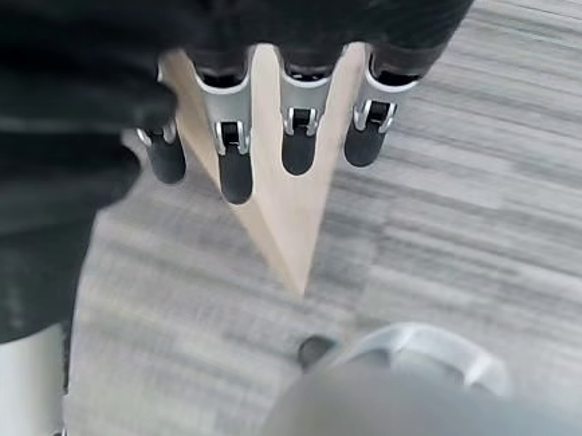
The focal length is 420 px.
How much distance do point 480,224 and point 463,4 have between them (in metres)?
0.61

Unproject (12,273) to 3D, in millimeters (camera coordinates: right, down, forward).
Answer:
(-40, 8, 55)

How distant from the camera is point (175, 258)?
643 millimetres

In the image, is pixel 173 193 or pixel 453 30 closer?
pixel 453 30

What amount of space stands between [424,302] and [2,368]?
0.61 meters

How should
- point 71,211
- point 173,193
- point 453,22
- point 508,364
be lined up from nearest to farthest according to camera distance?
point 71,211 < point 453,22 < point 508,364 < point 173,193

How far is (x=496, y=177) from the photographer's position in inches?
26.19

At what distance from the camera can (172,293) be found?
2.064ft

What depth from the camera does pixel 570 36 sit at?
72.2cm

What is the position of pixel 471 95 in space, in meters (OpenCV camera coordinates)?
(0.256, -0.174, 0.700)

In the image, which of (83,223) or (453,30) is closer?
(83,223)

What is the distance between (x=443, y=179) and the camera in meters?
0.67

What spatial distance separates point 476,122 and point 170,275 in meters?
0.50

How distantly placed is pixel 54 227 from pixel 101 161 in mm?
12

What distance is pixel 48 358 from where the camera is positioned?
72 millimetres

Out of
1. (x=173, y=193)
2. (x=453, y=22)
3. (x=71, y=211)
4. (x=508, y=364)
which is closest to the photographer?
(x=71, y=211)

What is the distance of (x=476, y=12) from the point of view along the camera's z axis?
0.74m

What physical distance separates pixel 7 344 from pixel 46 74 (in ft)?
0.14

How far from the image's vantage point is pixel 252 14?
2.83 inches

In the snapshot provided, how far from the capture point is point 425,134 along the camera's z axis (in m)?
0.69

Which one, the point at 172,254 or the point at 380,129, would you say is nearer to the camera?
the point at 380,129

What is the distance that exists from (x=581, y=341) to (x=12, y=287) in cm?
70.0

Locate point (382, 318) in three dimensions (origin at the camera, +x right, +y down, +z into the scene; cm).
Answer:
(12.6, 14.2, 61.4)
